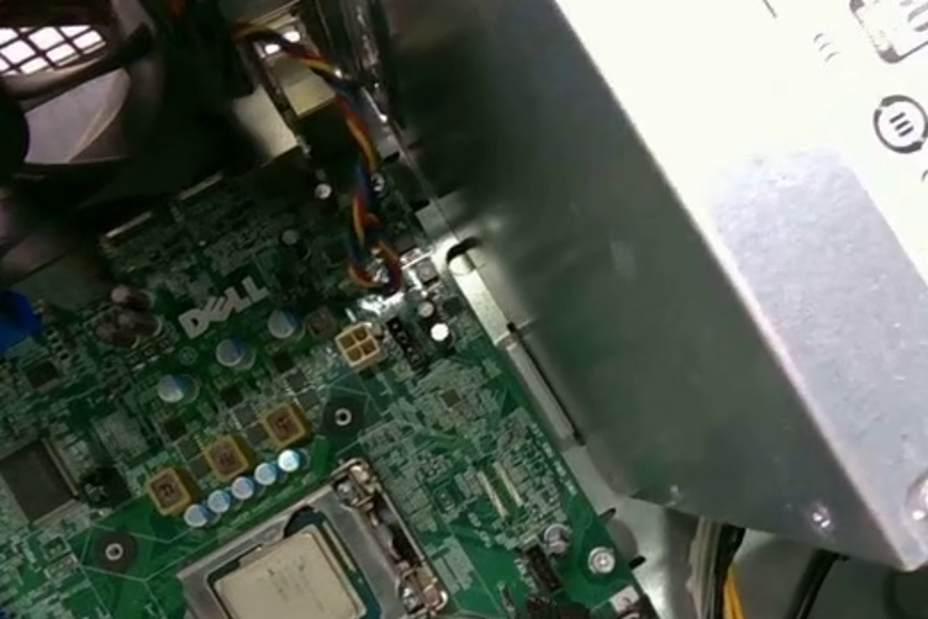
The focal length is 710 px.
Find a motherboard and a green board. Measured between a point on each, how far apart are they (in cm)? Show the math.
Motherboard: at (265, 487), depth ≈ 20.4 cm
Green board: at (454, 443), depth ≈ 21.2 cm
Offset across the image ≈ 5.5 cm
Depth offset = 21.2 - 20.4 = 0.8 cm
Straight-line distance = sqrt(offset across the image^2 + depth offset^2) = sqrt(5.5^2 + 0.8^2) = 5.6 cm
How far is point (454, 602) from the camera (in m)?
0.209
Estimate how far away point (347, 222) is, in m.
0.213
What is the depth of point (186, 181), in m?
0.157
